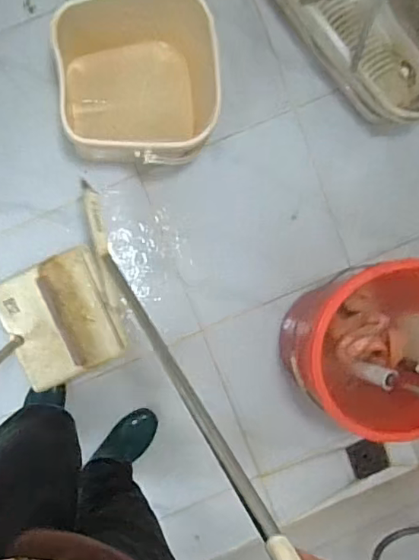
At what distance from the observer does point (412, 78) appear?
1415 mm

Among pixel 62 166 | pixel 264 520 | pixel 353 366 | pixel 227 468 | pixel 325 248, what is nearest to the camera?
pixel 264 520

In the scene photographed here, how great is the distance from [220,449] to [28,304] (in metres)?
0.660

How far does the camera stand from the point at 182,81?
4.257 ft

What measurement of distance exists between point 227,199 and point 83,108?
387mm

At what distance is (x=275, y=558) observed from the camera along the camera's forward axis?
479 millimetres

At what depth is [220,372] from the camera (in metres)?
1.347

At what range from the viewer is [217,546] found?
1259 millimetres

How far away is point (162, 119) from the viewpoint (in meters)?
1.318

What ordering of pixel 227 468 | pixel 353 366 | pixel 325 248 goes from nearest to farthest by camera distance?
pixel 227 468, pixel 353 366, pixel 325 248

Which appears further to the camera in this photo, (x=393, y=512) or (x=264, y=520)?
(x=393, y=512)

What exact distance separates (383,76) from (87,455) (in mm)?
1152

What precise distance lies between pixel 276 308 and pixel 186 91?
0.544 meters

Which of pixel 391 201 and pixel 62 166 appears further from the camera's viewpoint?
pixel 391 201

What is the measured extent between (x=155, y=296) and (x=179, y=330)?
10.4 centimetres

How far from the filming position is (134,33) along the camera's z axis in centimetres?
121.9

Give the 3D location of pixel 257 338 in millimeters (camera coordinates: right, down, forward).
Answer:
(113, 158, 1378)

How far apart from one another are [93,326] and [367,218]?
741 mm

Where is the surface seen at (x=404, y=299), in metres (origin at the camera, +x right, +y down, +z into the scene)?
(0.371, 0.050, 1.129)

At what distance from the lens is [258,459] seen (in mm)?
1351

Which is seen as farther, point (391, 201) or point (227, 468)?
point (391, 201)

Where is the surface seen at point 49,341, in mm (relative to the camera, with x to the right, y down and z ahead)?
(-345, 138, 1126)

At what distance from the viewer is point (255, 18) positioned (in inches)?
53.13
